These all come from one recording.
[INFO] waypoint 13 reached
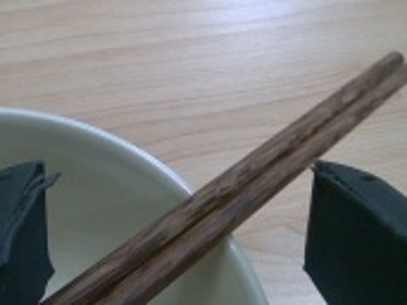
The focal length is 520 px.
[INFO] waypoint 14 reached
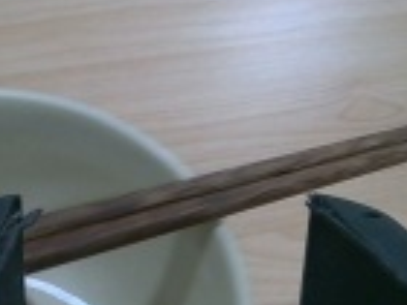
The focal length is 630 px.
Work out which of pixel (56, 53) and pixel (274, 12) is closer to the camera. pixel (56, 53)
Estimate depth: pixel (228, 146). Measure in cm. 26.5 centimetres
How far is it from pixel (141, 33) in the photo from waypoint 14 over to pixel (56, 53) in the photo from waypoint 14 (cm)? 4.3 centimetres
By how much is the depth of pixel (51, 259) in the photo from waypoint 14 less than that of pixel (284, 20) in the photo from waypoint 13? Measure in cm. 15.7 centimetres
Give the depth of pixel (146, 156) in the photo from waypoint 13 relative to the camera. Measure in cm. 12.1 centimetres
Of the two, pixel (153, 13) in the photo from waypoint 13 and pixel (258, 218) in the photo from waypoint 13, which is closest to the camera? pixel (258, 218) in the photo from waypoint 13
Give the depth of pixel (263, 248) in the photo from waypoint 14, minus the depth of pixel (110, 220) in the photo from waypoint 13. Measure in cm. 10.3 centimetres
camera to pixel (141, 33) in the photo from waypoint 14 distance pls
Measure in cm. 30.3 centimetres
